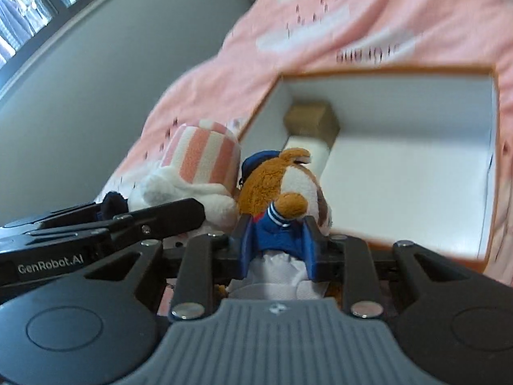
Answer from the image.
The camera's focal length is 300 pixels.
The longest visible dimension of the small brown box at (307, 119) is 82 millimetres.
From where the picture was taken, the small brown box at (307, 119) is about 425 millimetres away.
To fit around the small brown box at (307, 119), the fingers should spread 53 millimetres.
